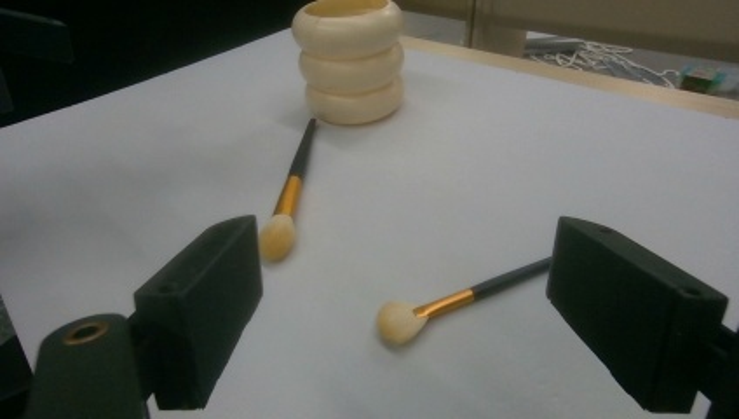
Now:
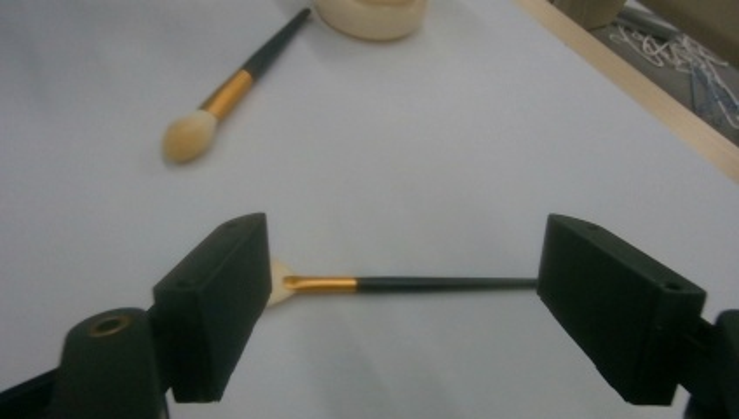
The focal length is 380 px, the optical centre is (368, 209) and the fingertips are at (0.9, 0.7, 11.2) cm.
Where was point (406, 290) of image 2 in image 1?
[512, 284]
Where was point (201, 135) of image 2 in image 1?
[287, 232]
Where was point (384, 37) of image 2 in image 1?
[380, 116]
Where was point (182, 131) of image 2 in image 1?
[271, 235]
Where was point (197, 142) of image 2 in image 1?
[286, 238]
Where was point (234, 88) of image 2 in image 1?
[292, 190]
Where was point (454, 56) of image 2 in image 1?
[440, 110]
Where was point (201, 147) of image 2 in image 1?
[291, 241]
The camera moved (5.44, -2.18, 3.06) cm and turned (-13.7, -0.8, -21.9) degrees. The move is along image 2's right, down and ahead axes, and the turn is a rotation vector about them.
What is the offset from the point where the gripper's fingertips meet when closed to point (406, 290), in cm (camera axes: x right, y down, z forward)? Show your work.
In image 1: (512, 284)
Lens distortion: small
Without the rotation = (512, 284) rotated by (13.7, 0.8, 21.9) degrees = (493, 242)
Parallax in x = 493 - 406 = 87 px
Pixels from centre = 493 - 368 = 125 px
Depth = (focal length × move right - pixels from centre × move ahead) / parallax = (380 × 5.44 - 125 × 3.06) / 87 = (2067.2 - 382.5) / 87 = 1684.7 / 87 = 19.4 cm
Right of the camera = (x - centre x) × depth / focal length = (406 - 368) × 19.4 / 380 = 1.9 cm
Down from the camera = (y - centre y) × depth / focal length = (290 - 209) × 19.4 / 380 = 4.1 cm
From the fingertips = (right, down, depth) - fingertips = (1.9, 4.1, 19.4) - (0.9, 0.7, 11.2) = (1.0, 3.4, 8.2) cm
Is that point where the fingertips would close? no
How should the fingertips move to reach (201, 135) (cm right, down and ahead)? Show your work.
In image 1: (287, 232)
Lens distortion: small
Without the rotation = (287, 232) rotated by (13.7, 0.8, 21.9) degrees = (305, 111)
Parallax in x = 305 - 201 = 104 px
Pixels from centre = 305 - 368 = -63 px
Depth = (focal length × move right - pixels from centre × move ahead) / parallax = (380 × 5.44 - (-63) × 3.06) / 104 = (2067.2 - (-192.78)) / 104 = 2259.98 / 104 = 21.7 cm
Right of the camera = (x - centre x) × depth / focal length = (201 - 368) × 21.7 / 380 = -9.5 cm
Down from the camera = (y - centre y) × depth / focal length = (135 - 209) × 21.7 / 380 = -4.2 cm
From the fingertips = (right, down, depth) - fingertips = (-9.5, -4.2, 21.7) - (0.9, 0.7, 11.2) = (-10.4, -4.9, 10.5) cm
Is that point where the fingertips would close? no
